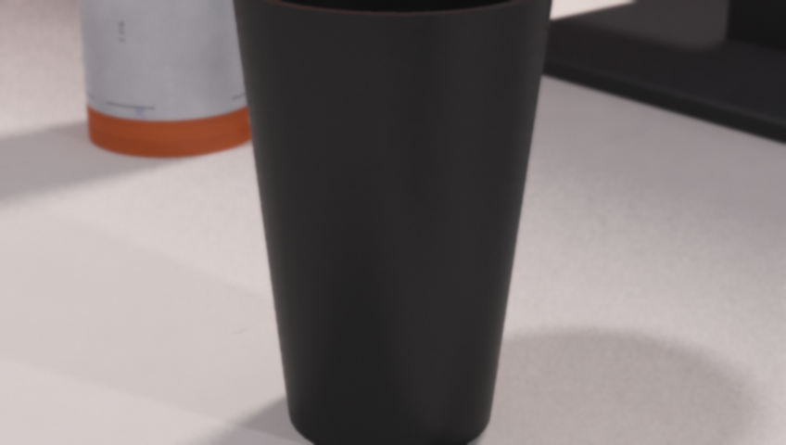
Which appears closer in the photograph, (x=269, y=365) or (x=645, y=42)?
(x=269, y=365)

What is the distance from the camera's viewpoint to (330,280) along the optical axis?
1.078 ft

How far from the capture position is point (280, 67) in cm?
31.2

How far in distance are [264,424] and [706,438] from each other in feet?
0.358

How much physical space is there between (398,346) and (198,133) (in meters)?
0.242

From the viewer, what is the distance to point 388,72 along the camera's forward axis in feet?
0.992

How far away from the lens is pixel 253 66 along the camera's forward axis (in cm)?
32.1

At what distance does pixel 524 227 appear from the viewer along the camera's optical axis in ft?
1.607

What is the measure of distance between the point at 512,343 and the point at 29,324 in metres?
0.137

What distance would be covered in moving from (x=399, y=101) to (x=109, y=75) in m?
0.267

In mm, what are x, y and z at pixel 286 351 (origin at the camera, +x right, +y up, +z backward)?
(-26, -31, -351)

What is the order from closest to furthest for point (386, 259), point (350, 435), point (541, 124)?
point (386, 259), point (350, 435), point (541, 124)

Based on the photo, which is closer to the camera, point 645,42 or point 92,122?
point 92,122

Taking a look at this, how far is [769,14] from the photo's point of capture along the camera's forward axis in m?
0.672

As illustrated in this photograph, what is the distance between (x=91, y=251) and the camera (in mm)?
467

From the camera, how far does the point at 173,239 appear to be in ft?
1.567

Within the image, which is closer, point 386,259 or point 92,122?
point 386,259

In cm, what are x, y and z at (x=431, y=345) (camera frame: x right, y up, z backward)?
(0.9, -2.8, -33.4)

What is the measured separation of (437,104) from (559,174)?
0.239 meters

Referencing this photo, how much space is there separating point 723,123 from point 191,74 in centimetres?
21.6

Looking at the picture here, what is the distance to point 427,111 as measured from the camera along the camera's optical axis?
307 mm

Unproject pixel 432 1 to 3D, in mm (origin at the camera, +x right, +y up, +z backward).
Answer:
(10, 55, -364)

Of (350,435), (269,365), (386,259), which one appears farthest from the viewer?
(269,365)
